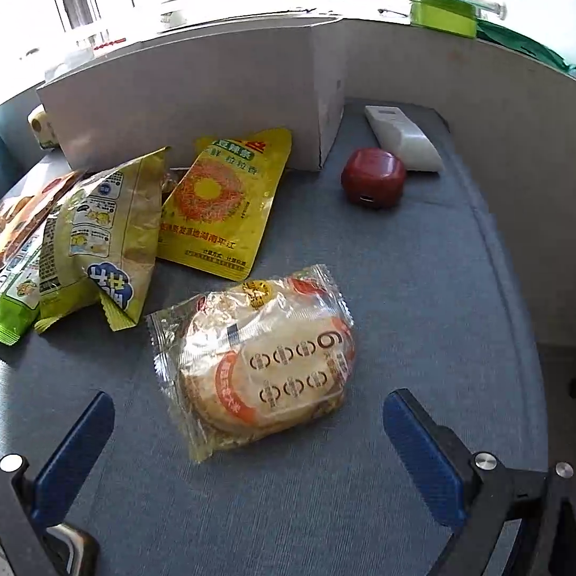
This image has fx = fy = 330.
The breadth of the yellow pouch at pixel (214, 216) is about 60 millimetres.
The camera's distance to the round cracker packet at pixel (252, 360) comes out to 131 millimetres.
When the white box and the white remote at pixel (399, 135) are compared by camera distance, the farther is the white remote.
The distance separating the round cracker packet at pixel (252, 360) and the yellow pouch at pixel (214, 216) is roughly 102 millimetres.
